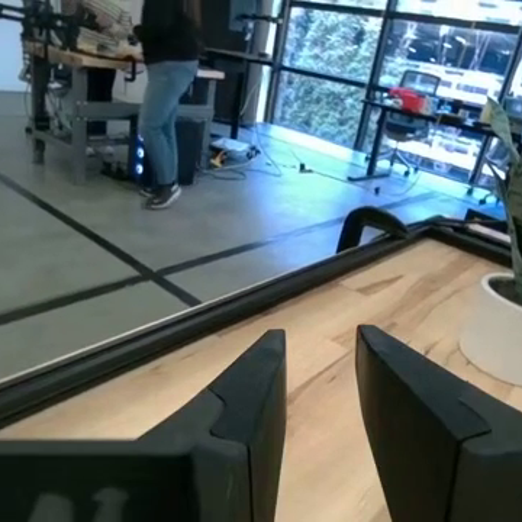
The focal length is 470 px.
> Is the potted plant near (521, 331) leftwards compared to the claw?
no
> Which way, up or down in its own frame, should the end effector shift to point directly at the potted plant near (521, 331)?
You'd move down.
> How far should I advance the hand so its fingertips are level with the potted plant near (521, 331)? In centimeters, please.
28.0 cm more.
